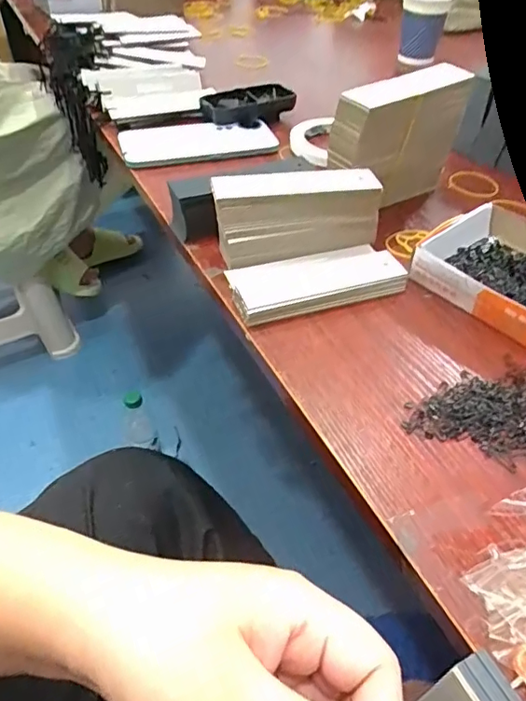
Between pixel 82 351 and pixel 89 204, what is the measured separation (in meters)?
0.427

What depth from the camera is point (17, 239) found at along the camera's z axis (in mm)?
1092

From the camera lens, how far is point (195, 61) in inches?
28.75

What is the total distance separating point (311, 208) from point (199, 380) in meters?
0.945

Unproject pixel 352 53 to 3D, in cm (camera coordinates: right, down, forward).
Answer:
(16.9, -56.4, 100.0)

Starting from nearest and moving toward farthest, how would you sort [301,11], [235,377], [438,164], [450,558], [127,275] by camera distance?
[450,558], [438,164], [301,11], [235,377], [127,275]

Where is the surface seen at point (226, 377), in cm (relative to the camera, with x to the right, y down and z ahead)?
(-9.1, 6.8, 129.5)

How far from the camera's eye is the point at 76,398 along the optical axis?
4.244 feet

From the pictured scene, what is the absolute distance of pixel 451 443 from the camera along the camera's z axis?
0.301 meters

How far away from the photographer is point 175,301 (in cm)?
173.2

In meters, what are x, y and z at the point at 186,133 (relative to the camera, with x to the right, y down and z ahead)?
(-0.086, -0.245, 0.594)

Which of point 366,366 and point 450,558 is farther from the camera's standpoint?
point 366,366

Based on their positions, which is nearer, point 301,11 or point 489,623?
point 489,623

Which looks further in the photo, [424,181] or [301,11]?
[301,11]

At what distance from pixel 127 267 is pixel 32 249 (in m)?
0.660

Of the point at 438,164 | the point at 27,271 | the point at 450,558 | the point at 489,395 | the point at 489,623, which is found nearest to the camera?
the point at 489,623

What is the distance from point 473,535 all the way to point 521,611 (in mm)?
39

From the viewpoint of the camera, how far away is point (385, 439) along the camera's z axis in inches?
11.92

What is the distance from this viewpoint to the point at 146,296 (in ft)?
5.724

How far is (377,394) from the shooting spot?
32.7cm

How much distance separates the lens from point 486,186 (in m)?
0.531

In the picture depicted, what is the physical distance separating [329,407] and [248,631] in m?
0.160

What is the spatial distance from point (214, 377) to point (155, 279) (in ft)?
2.043
